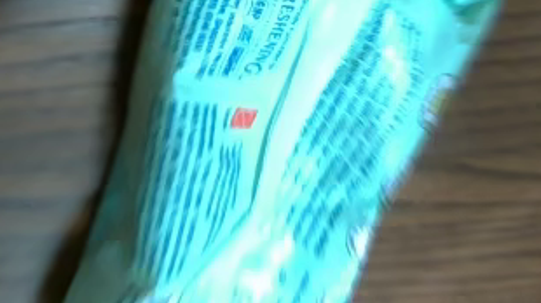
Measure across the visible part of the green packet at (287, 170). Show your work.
Actual size: about 6.6 cm
Endpoints: (129, 106), (381, 209)
Apparent size = sqrt((381 - 129)^2 + (209 - 106)^2) = 272 px
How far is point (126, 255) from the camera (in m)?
0.133
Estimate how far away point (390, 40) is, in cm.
11.9
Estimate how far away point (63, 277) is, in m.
0.154
